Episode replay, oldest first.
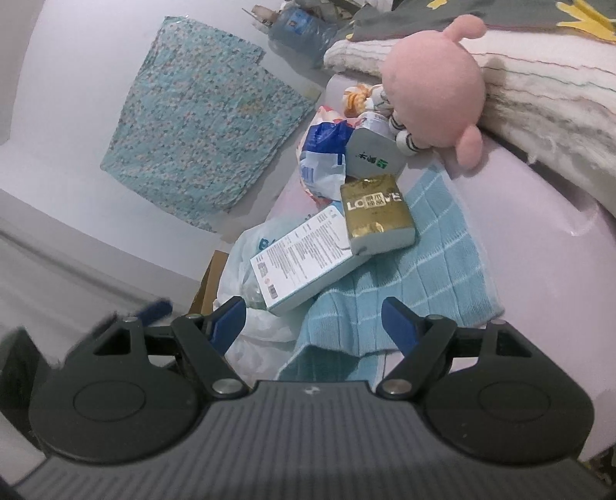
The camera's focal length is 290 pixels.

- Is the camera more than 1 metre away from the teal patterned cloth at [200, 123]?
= Yes
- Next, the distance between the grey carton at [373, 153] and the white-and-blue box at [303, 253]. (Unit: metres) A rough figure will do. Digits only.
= 0.12
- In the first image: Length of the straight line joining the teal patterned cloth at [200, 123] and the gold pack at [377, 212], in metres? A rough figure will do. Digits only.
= 1.85
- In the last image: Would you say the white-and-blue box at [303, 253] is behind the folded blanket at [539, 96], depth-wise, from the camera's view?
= Yes
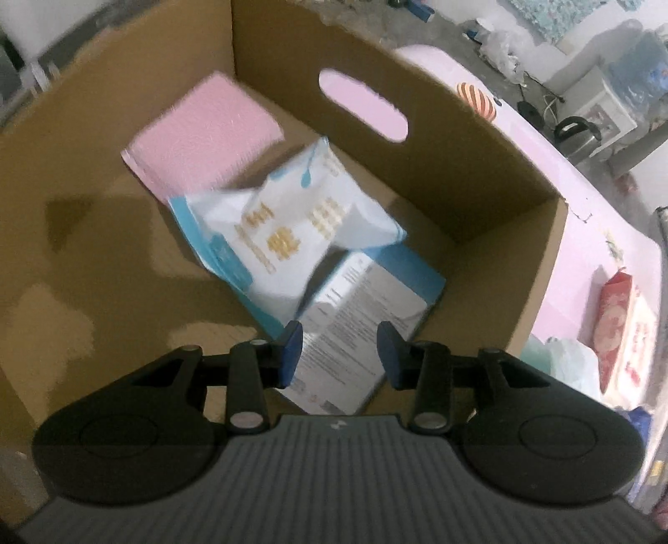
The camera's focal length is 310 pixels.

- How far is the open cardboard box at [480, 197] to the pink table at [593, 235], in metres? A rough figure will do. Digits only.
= 0.27
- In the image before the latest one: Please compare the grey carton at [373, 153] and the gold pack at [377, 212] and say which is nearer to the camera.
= gold pack
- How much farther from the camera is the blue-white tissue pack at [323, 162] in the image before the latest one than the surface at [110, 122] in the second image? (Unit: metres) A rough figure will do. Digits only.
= 0.14
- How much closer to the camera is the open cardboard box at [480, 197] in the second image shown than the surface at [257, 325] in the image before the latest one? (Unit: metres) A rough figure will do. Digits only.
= 0.10
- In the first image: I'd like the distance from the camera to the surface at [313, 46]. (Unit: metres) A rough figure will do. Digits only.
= 1.39
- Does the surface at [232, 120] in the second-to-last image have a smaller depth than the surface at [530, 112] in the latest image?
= No
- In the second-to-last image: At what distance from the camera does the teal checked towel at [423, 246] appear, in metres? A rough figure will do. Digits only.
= 0.21
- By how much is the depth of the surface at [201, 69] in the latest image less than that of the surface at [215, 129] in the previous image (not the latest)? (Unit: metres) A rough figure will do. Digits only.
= 1.58
